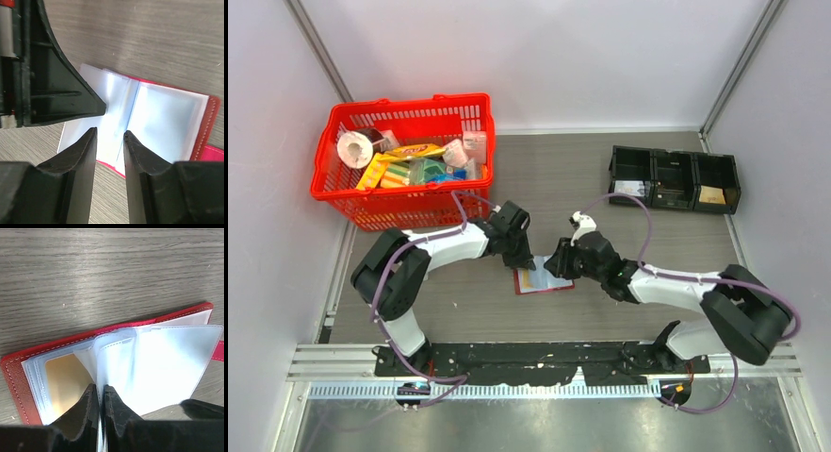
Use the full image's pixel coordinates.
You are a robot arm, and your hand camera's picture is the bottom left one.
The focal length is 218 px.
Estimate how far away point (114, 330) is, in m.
0.143
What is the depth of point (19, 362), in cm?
12.4
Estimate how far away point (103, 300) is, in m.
0.127
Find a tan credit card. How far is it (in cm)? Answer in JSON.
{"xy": [61, 385], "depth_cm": 14.9}
